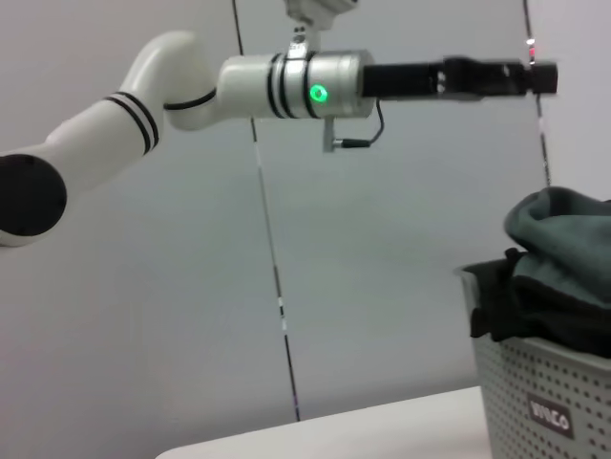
Let me know the depth of the black fabric at (497, 295). (in centimetres)
Answer:
45.3 cm
Any idea how far the towel at (558, 226) is from point (37, 400)? (in centimetres)
Answer:
66.8 cm
Looking at this photo, what's the depth of the towel at (558, 226)? (in centimetres)
Answer:
41.0 cm
How far is the box at (545, 396) from where the picture was taken? (in centimetres)
Answer:
41.3 cm
How long would a straight line from the box at (545, 396) to the black fabric at (497, 295) be? (in centimetres)
Answer:
8.0 cm
Let me know the depth of point (515, 142). (in centimetres)
Answer:
81.4 cm
